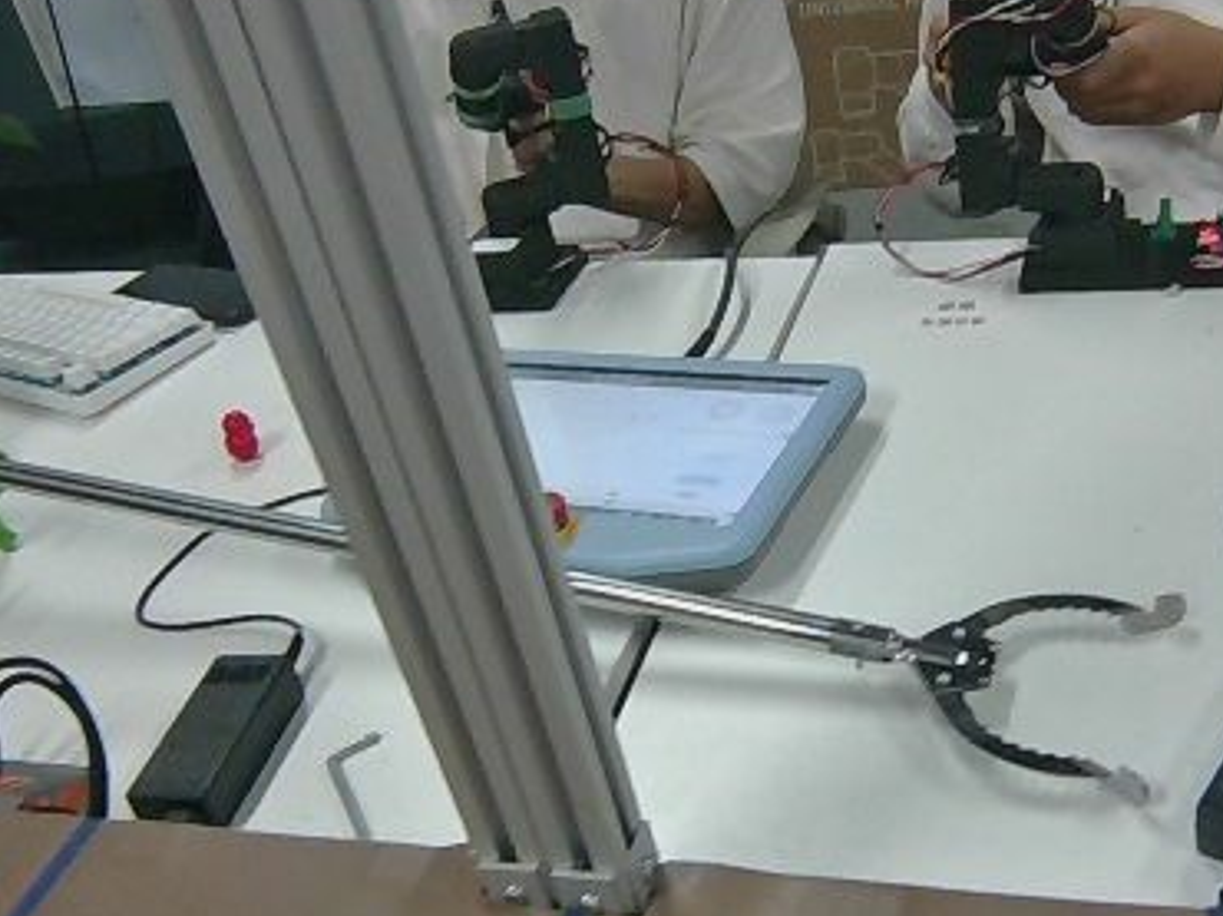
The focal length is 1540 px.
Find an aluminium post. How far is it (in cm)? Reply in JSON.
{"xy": [365, 345], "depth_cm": 44.6}
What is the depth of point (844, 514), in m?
0.910
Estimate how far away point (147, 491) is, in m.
0.901
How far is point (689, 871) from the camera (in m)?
0.597
